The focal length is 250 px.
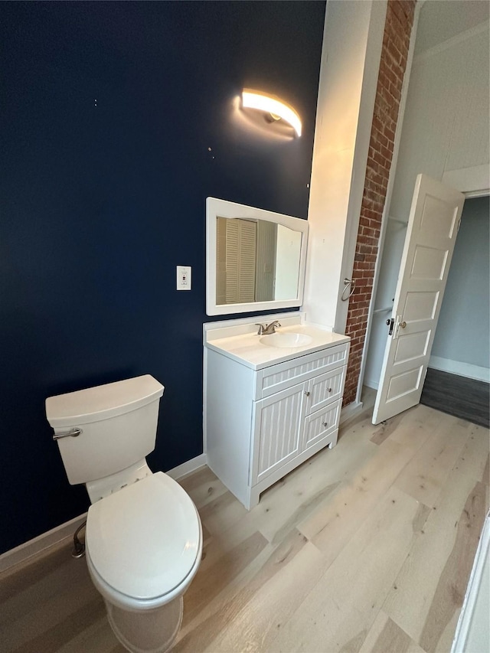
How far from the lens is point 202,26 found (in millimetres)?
1218

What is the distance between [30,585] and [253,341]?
1.48m

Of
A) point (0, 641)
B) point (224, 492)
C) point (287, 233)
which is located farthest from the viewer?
point (287, 233)

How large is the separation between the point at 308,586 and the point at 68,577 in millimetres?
1034

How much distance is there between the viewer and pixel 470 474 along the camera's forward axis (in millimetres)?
1723

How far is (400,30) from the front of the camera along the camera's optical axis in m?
1.76

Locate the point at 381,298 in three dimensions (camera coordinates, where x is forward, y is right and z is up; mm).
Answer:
(2658, 1427, 288)

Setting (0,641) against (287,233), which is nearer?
(0,641)

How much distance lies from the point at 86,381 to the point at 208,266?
2.75ft

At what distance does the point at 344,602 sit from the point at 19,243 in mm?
1899

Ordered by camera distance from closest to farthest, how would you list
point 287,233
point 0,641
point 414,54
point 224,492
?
point 0,641 → point 224,492 → point 287,233 → point 414,54

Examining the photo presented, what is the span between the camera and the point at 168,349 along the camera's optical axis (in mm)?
1417

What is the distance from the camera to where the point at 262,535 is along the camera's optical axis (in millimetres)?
1290

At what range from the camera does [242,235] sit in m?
1.59

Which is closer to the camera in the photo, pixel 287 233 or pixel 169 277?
pixel 169 277

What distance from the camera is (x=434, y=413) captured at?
2.47 meters

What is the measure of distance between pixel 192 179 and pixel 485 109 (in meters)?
2.37

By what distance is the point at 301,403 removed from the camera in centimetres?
151

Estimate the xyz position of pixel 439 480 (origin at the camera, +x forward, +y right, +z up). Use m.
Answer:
(1.67, 1.28, -1.01)

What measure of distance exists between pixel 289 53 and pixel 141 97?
1.09 m

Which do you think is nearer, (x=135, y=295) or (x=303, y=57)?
(x=135, y=295)

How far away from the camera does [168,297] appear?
4.46 feet

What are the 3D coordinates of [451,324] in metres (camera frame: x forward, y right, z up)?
(3.48, 2.82, 0.02)
